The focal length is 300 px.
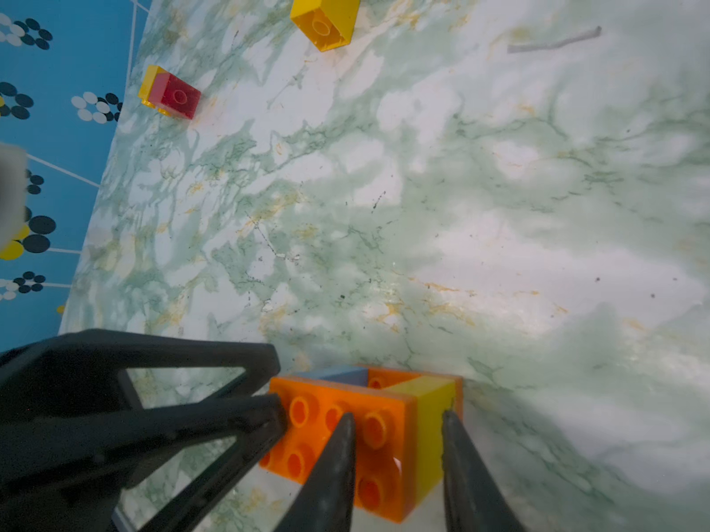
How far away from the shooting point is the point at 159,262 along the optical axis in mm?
338

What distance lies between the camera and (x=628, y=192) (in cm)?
10.8

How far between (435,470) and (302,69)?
0.274 m

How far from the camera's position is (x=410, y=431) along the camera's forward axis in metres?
0.091

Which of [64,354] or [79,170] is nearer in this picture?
[64,354]

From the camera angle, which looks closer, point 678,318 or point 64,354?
point 678,318

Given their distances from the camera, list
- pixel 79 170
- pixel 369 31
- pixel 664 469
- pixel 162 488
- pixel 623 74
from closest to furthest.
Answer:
pixel 664 469 → pixel 623 74 → pixel 369 31 → pixel 162 488 → pixel 79 170

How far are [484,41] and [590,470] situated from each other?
7.81 inches

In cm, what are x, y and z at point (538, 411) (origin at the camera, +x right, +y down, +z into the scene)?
(7.7, 5.6, 11.6)

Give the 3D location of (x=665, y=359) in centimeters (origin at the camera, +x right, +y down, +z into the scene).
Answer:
(11.2, 3.2, 9.5)

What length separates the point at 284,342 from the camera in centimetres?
20.9

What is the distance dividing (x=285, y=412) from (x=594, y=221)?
0.145 meters

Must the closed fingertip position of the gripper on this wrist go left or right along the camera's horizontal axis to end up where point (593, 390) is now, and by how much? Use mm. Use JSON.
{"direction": "right", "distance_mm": 76}

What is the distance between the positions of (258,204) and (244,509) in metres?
0.201

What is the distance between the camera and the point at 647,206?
10.4 cm

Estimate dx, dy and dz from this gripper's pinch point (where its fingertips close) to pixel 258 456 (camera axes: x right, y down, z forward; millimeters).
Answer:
(-50, 13, 17)

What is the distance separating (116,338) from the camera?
137 millimetres

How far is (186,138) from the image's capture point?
35.6 centimetres

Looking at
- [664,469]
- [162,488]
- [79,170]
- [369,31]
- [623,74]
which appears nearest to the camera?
[664,469]

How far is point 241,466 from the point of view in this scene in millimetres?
108

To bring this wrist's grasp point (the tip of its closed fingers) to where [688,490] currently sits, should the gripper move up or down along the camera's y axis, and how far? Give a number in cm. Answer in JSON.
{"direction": "down", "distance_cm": 2.1}

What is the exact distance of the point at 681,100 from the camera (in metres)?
0.102

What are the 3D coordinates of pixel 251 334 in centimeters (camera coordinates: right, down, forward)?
(-7.4, 4.7, 23.0)

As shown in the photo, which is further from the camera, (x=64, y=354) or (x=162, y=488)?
(x=162, y=488)

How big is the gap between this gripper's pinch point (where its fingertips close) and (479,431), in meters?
0.056

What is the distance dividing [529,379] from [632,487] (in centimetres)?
4.4
